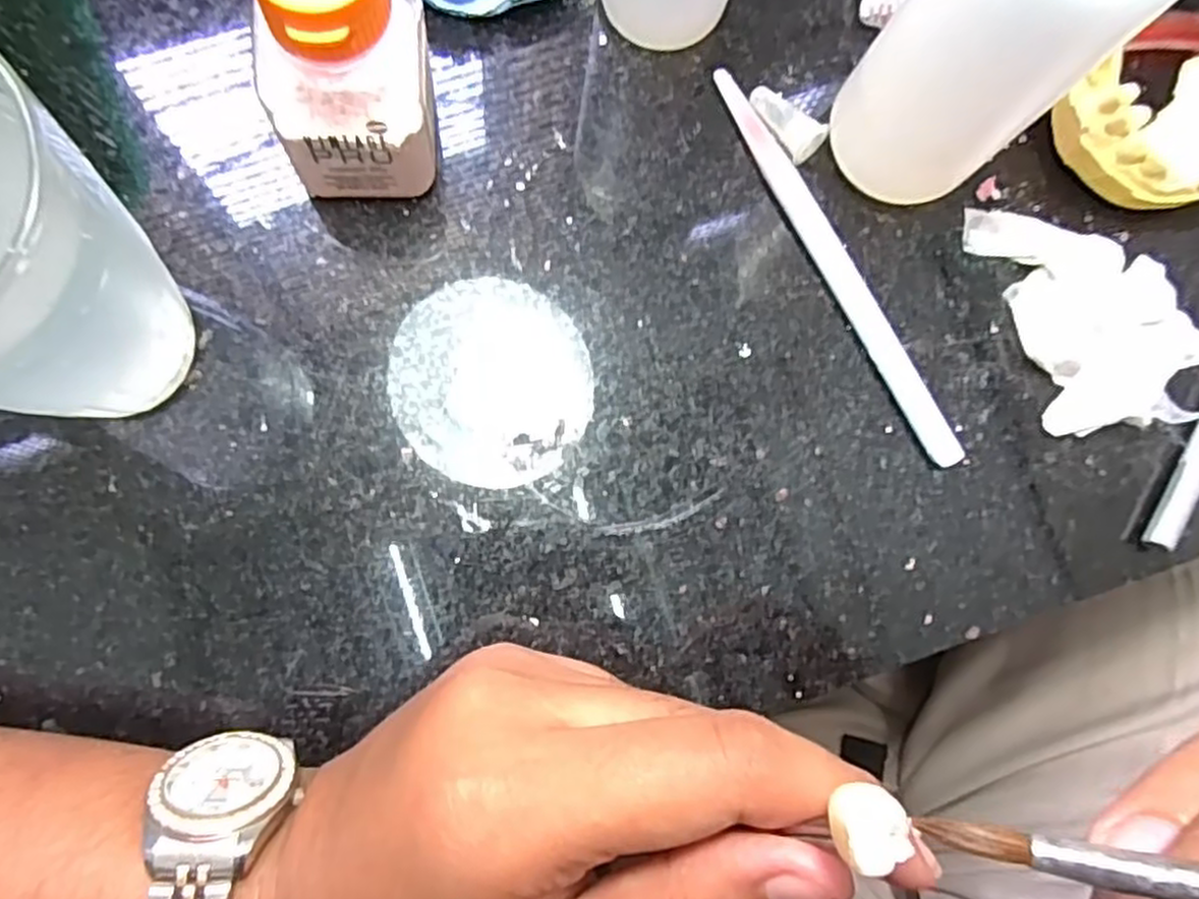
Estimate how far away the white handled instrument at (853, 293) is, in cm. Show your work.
Opposite edges: (718, 68), (954, 465)
Physical size ≈ 14.1 cm
Size in pixels = √((954 − 718)² + (465 − 68)²) = 462 px
Focal length ≈ 740 px
Distance = focal length × physical size ÷ size in pixels = 740 × 14.1 ÷ 462 = 22.6 cm
